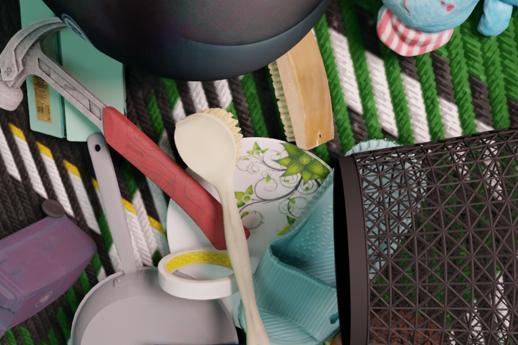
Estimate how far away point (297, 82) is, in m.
0.567
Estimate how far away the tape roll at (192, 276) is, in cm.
62.7
